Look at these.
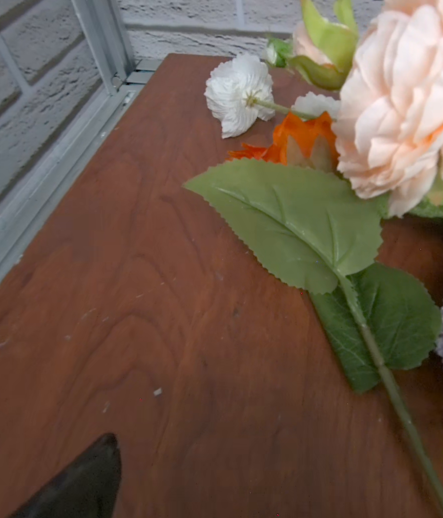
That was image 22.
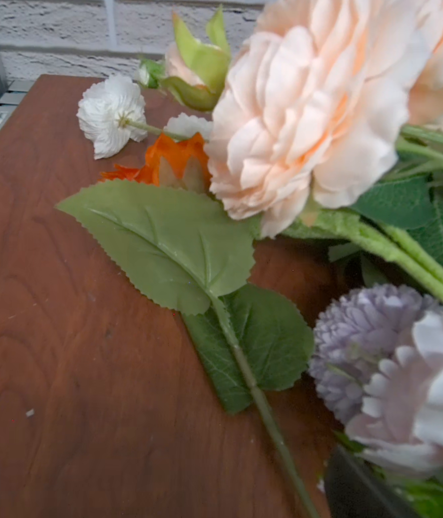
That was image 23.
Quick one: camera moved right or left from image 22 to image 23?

right

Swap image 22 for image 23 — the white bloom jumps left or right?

left

